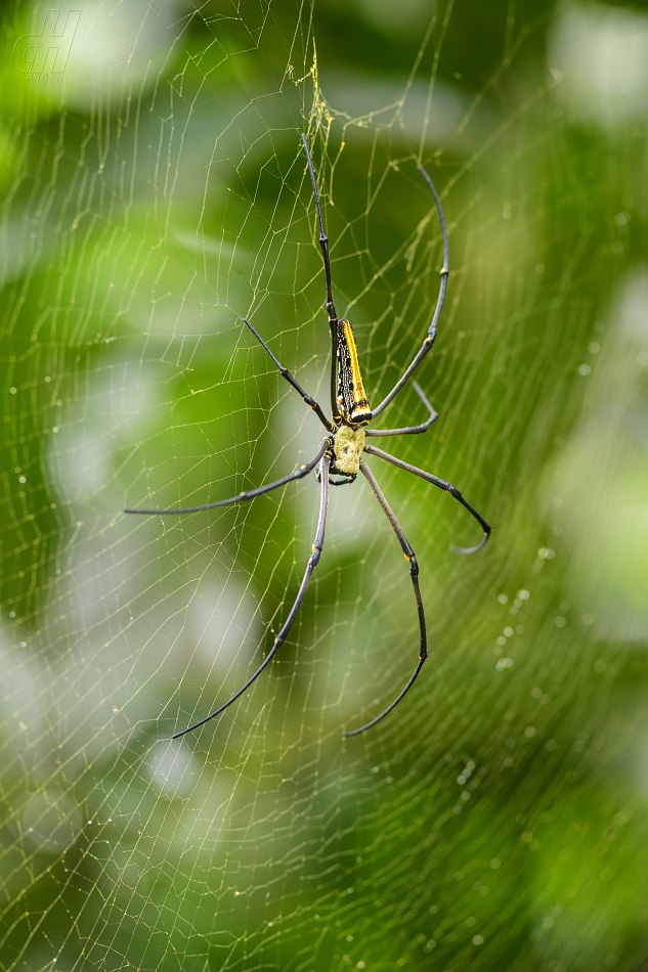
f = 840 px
> Please work out how wide the spider located at (x=349, y=453) is. Answer in a sentence.
The true width of the spider located at (x=349, y=453) is 9.1 cm.
> Could you tell me how long the spider located at (x=349, y=453) is in the real world? Answer in a sentence.
At full length, the spider located at (x=349, y=453) measures close to 14.5 cm.
